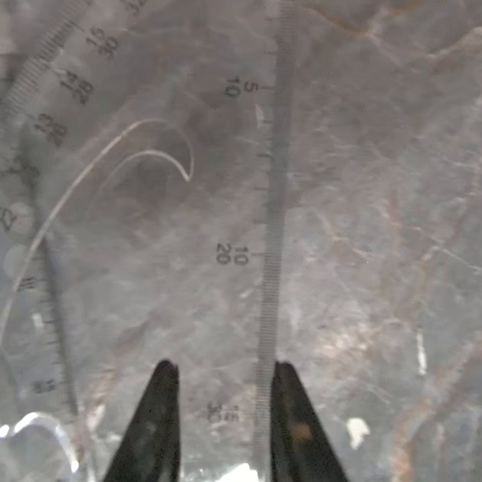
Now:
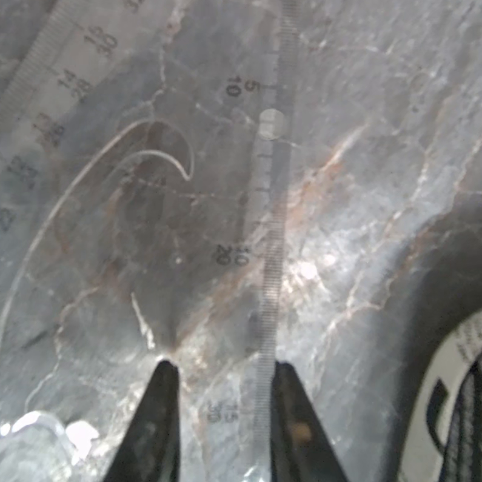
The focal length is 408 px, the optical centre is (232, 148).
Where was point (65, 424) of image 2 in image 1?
[353, 417]
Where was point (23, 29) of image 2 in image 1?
[401, 141]
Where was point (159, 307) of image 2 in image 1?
[438, 344]
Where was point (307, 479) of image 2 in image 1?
on the gripper
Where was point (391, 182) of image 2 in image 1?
out of view
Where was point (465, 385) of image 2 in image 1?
out of view
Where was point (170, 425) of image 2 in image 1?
on the gripper
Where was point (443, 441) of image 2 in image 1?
out of view
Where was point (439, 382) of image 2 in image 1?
out of view
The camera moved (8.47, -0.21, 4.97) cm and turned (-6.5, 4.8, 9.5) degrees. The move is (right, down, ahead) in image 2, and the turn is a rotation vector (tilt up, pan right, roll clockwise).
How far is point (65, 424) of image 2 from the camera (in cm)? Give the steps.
Same point in image 1: (353, 417)
Lens distortion: small, but non-square pixels can throw off triangulation
Depth ≈ 10.3 cm
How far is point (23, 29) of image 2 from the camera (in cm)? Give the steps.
Same point in image 1: (401, 141)
Lens distortion: small, but non-square pixels can throw off triangulation
Depth ≈ 8.5 cm
